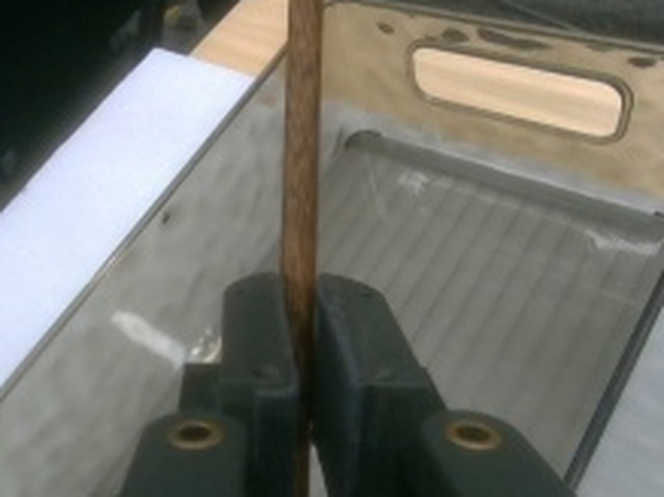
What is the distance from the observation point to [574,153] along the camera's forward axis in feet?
0.92

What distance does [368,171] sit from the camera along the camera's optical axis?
31.4 centimetres

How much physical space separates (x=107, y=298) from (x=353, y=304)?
0.15 metres

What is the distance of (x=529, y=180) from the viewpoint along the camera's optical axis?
0.973 ft

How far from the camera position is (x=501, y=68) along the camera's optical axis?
274 millimetres

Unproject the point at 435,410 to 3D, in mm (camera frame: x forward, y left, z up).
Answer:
(78, -12, -19)

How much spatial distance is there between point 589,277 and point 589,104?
0.06 metres

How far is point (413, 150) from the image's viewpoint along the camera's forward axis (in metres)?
0.32

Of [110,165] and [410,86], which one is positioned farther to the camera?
[110,165]

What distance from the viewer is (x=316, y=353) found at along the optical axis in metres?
0.10

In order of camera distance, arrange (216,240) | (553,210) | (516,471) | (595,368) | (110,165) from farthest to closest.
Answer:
(110,165) > (553,210) > (216,240) > (595,368) > (516,471)

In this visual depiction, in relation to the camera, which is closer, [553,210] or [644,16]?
[553,210]

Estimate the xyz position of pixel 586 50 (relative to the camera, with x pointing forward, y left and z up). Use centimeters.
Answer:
(23.9, -8.4, 6.7)

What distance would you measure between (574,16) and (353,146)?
120.3 cm

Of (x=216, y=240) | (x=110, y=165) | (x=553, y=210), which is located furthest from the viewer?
(x=110, y=165)

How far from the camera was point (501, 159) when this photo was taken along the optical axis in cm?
30.1

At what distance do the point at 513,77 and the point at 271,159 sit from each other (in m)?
0.10

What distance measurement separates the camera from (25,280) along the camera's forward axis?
0.32 meters

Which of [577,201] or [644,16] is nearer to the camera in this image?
[577,201]

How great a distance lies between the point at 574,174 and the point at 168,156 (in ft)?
0.65

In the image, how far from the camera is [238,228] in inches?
10.82

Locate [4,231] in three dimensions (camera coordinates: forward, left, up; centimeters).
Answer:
(33.7, 17.8, 1.0)

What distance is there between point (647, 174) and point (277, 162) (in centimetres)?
14.2
